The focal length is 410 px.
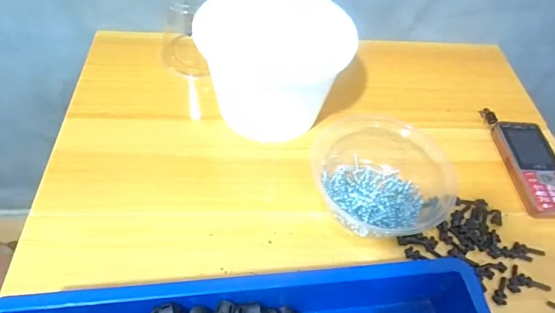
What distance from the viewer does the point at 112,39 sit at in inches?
22.56

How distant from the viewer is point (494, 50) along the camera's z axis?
61.3cm

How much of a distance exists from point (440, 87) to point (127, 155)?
416mm

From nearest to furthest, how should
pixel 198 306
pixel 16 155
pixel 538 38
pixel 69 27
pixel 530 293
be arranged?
pixel 198 306 → pixel 530 293 → pixel 69 27 → pixel 538 38 → pixel 16 155

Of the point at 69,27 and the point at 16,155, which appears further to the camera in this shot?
the point at 16,155

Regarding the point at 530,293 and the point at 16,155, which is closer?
the point at 530,293

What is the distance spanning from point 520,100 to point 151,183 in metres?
0.482

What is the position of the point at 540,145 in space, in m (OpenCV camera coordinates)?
(0.309, -0.013, 0.487)

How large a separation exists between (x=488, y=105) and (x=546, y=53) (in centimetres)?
22.2

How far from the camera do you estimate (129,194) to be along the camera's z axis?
1.406 feet

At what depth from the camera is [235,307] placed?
1.032 feet

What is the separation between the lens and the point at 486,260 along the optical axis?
40.9cm

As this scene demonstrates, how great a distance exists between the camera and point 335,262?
1.296ft

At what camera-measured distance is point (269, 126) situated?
0.480 meters

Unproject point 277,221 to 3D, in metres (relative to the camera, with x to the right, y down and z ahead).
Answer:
(0.000, 0.065, 0.417)

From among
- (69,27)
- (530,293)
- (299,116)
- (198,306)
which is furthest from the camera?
(69,27)

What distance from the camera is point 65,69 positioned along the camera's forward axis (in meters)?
0.638

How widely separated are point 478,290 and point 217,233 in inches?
9.13

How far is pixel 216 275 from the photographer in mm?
380

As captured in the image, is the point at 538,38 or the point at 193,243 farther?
the point at 538,38

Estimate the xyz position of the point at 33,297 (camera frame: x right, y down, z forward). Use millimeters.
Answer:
(-184, 106, 312)

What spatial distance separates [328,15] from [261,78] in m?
0.098

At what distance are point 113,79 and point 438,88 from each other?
43.2 cm
